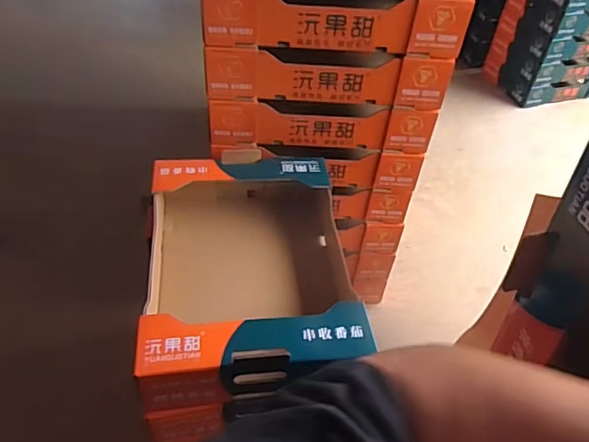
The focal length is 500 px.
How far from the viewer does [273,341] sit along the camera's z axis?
611 millimetres

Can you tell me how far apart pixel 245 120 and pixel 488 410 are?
0.71 meters

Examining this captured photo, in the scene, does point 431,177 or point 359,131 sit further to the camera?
point 431,177

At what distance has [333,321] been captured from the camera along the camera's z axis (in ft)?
2.08

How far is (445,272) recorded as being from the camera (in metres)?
1.38

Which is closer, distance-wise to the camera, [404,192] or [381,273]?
[404,192]

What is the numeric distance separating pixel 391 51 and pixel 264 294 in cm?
42.4

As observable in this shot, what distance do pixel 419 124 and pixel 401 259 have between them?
0.59 meters

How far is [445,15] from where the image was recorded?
0.72 meters

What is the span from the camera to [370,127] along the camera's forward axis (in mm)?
868

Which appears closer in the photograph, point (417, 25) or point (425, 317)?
point (417, 25)

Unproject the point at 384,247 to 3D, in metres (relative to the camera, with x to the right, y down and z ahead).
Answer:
(0.196, 0.057, 1.084)

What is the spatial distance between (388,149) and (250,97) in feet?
0.87

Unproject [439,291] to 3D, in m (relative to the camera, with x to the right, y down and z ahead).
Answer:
(0.379, 0.184, 1.304)

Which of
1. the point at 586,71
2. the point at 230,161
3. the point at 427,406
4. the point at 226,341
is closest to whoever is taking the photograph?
the point at 427,406

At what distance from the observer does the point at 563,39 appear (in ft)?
5.57

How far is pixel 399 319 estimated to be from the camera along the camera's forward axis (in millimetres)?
1203

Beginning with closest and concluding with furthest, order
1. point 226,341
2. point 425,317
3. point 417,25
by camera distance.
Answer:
1. point 226,341
2. point 417,25
3. point 425,317

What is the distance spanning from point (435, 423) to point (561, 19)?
1.83 meters

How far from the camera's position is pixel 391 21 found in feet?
2.39

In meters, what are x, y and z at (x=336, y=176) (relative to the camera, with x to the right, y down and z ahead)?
(0.079, -0.084, 0.947)

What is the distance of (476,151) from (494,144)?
92mm

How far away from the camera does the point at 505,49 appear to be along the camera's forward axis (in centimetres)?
191.8
